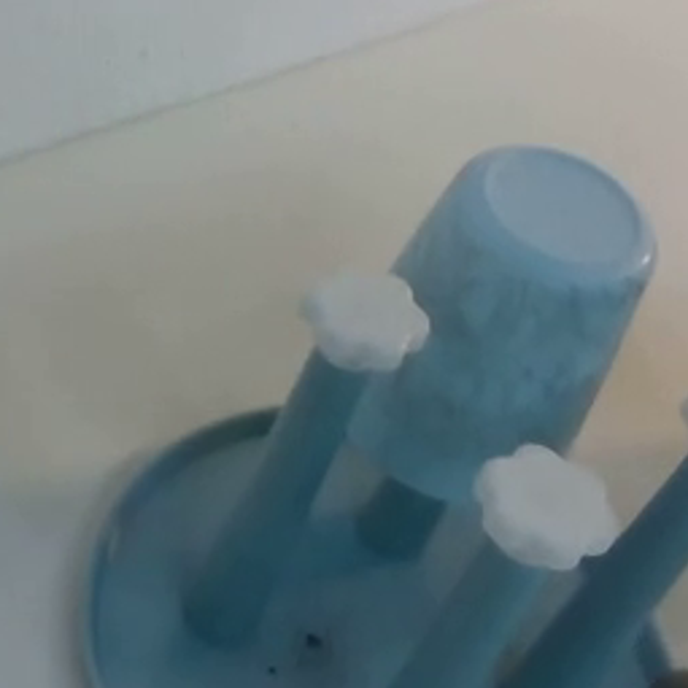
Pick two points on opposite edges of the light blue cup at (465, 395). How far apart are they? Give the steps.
Real size ~ 14.2 cm
Edges: (393, 552), (575, 158)
Apparent size = sqrt((575 - 393)**2 + (552 - 158)**2) = 434 px
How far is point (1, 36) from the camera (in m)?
0.598
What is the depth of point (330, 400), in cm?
44.2
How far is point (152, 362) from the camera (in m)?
0.598
